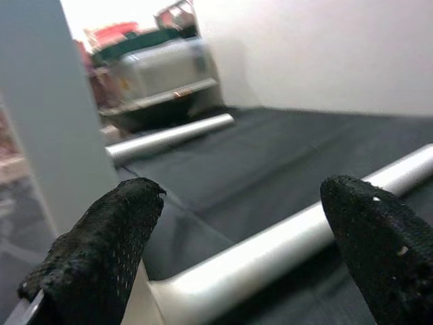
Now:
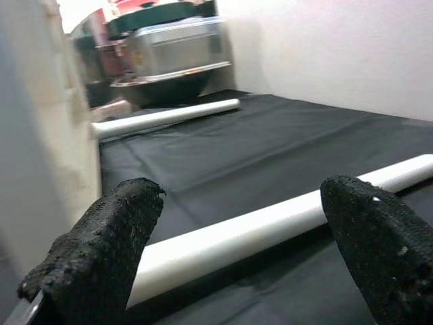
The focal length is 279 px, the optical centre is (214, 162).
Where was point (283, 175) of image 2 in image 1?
[299, 181]
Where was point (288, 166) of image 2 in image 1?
[300, 172]
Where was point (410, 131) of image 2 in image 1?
[404, 126]
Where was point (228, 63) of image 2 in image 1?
[214, 80]
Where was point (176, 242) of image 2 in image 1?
[224, 257]
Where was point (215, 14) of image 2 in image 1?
[197, 34]
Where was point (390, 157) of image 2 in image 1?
[394, 153]
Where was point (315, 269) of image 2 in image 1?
hidden
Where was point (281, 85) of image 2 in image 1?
[269, 97]
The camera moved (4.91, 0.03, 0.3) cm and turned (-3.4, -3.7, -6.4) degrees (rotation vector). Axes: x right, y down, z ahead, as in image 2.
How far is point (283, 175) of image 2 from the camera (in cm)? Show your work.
Same point in image 1: (299, 181)
Lens distortion: small
With the camera's turn undone = (299, 181) rotated by (3.4, 3.7, 6.4) degrees = (317, 175)
Disparity in x = 317 - 283 = 34 px
Pixels from centre = 317 - 214 = 103 px
Depth = (focal length * move right - pixels from centre * move ahead) / disparity = (279 * 4.91 - 103 * 0.3) / 34 = (1369.89 - 30.9) / 34 = 1338.99 / 34 = 39.4 cm
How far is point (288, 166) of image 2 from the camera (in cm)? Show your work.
Same point in image 1: (300, 172)
Lens distortion: small
With the camera's turn undone = (300, 172) rotated by (3.4, 3.7, 6.4) degrees = (319, 166)
Disparity in x = 319 - 288 = 31 px
Pixels from centre = 319 - 214 = 105 px
Depth = (focal length * move right - pixels from centre * move ahead) / disparity = (279 * 4.91 - 105 * 0.3) / 31 = (1369.89 - 31.5) / 31 = 1338.39 / 31 = 43.2 cm
